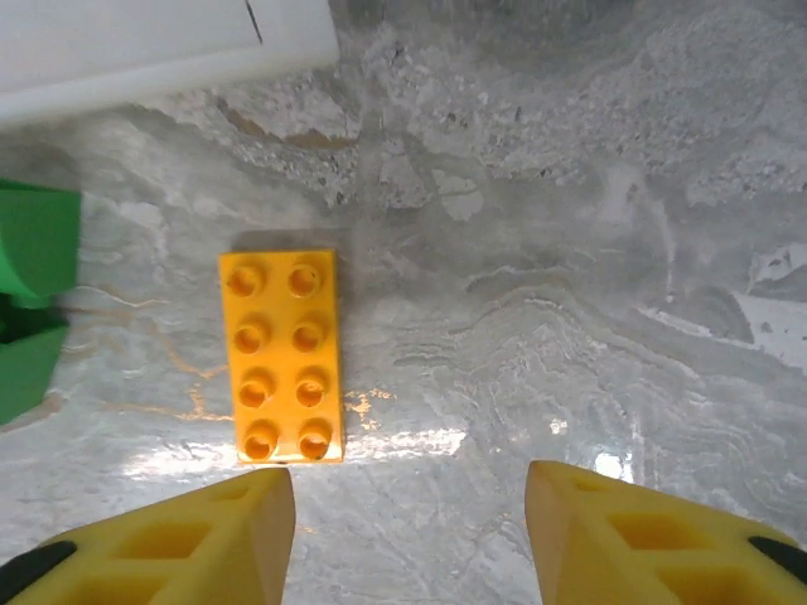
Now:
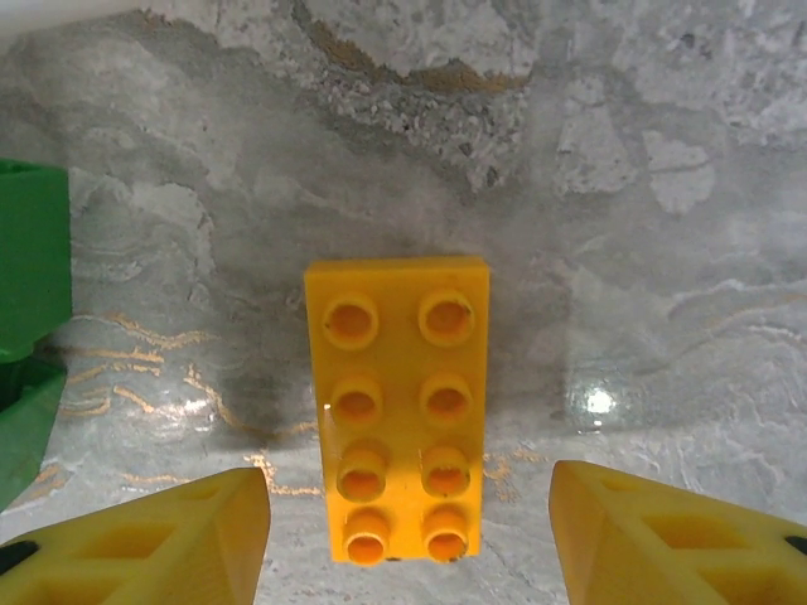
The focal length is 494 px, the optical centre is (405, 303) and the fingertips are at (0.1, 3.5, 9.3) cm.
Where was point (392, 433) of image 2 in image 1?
[274, 363]
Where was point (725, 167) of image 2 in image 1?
[488, 191]
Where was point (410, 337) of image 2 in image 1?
[282, 295]
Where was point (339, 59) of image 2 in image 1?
[244, 129]
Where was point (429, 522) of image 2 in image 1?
[303, 431]
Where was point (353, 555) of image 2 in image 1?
[249, 453]
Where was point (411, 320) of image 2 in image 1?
[282, 284]
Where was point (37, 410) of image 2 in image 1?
[44, 349]
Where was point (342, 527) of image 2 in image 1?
[243, 434]
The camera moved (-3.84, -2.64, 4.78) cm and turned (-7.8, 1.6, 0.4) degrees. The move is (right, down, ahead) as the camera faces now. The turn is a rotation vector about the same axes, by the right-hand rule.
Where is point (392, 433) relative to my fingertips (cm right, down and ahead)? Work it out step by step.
In image 1: (274, 363)
Lens distortion: small
With the camera's turn undone = (274, 363) rotated by (7.8, -1.6, -0.4) degrees = (260, 297)
Parallax in y = 297 - 433 = -136 px
Pixels from centre = 297 - 303 = -6 px
Depth = (focal length * move down - pixels from centre * move ahead) / parallax = (494 * (-2.64) - (-6) * 4.78) / (-136) = (-1304.16 - (-28.68)) / (-136) = -1275.48 / (-136) = 9.4 cm
Right of the camera = (x - centre x) * depth / focal length = (392 - 405) * 9.4 / 494 = -0.2 cm
Down from the camera = (y - centre y) * depth / focal length = (433 - 303) * 9.4 / 494 = 2.5 cm
From the fingertips = (right, down, depth) - fingertips = (-0.2, 2.5, 9.4) - (0.1, 3.5, 9.3) = (-0.3, -1.0, 0.1) cm
If I closed now, would that point be between the fingertips? yes
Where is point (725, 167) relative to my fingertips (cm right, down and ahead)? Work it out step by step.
In image 1: (488, 191)
Lens distortion: small
With the camera's turn undone = (488, 191) rotated by (7.8, -1.6, -0.4) degrees = (476, 118)
Parallax in x = 476 - 725 = -249 px
Pixels from centre = 476 - 405 = 71 px
Depth = (focal length * move right - pixels from centre * move ahead) / parallax = (494 * (-3.84) - 71 * 4.78) / (-249) = (-1896.96 - 339.38) / (-249) = -2236.34 / (-249) = 9.0 cm
Right of the camera = (x - centre x) * depth / focal length = (725 - 405) * 9.0 / 494 = 5.8 cm
Down from the camera = (y - centre y) * depth / focal length = (167 - 303) * 9.0 / 494 = -2.5 cm
From the fingertips = (right, down, depth) - fingertips = (5.8, -2.5, 9.0) - (0.1, 3.5, 9.3) = (5.7, -6.0, -0.3) cm
If I closed now, would that point be between the fingertips? no
